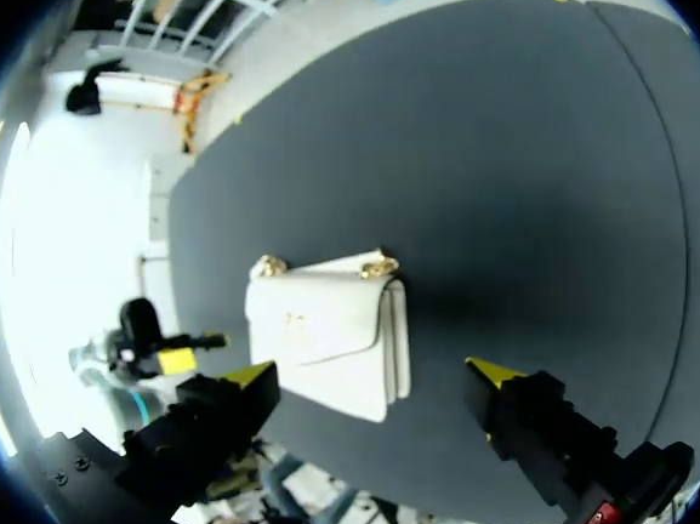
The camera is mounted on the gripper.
Input: the camera and the spot at pixel (302,445) more than 600 millimetres apart? True or false?
Output: false
Input: the camera and the spot at pixel (312,53) more than 1000 millimetres apart? True or false?
Output: true
Input: the camera and the spot at pixel (433,100) more than 90 millimetres apart? True or false?
Output: true
Input: the camera and the spot at pixel (449,180) more than 390 millimetres apart? True or false?
Output: false
Input: the camera and the spot at pixel (514,197) more than 90 millimetres apart? True or false?
Output: true
Input: the camera and the spot at pixel (510,186) more than 380 millimetres apart? True or false?
Output: false
